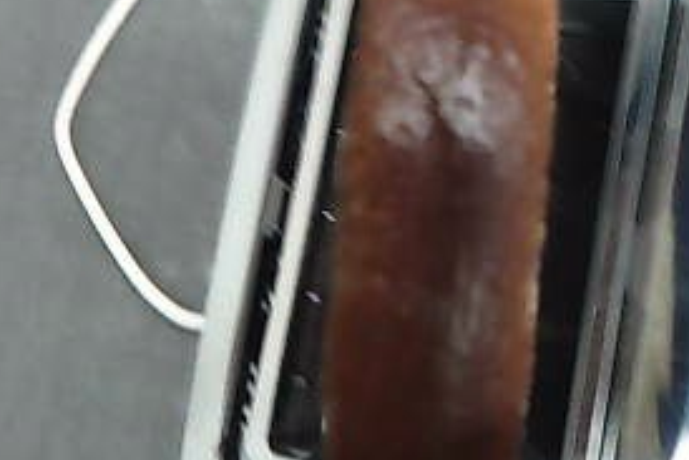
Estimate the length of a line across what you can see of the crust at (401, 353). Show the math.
True size ≈ 1.7 cm
Edges: (322, 347), (532, 364)
Size in the image = √((532 − 322)² + (364 − 347)²) = 211 px
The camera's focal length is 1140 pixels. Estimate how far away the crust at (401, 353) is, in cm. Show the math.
Distance = focal length × true size ÷ size in the image = 1140 × 1.7 ÷ 211 = 9.2 cm
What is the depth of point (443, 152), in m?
0.087
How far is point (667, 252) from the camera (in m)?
0.283
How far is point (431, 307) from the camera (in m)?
0.089
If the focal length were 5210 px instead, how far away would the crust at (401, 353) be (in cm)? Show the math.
Distance = focal length × true size ÷ size in the image = 5210 × 1.7 ÷ 211 = 42.0 cm
